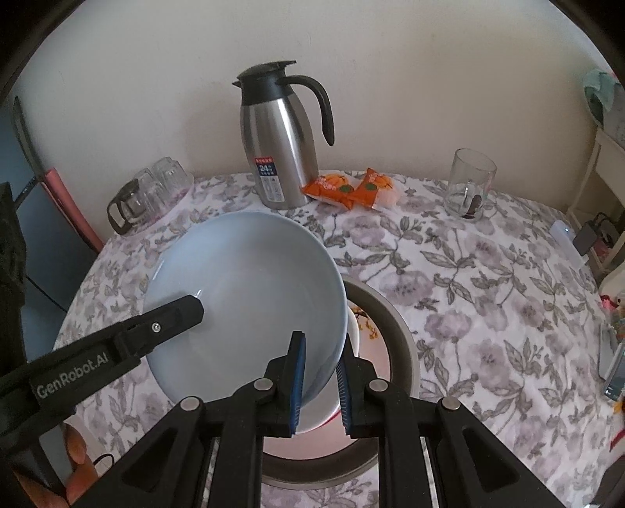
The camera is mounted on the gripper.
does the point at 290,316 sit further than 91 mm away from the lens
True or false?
True.
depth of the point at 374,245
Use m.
It's roughly 0.36 m from the lens.
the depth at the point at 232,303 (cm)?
The depth is 15 cm.
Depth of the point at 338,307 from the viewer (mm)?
109 mm.
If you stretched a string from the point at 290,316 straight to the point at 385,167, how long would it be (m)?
Around 0.49 m, point to point.
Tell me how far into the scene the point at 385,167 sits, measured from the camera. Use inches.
Estimated at 20 in.
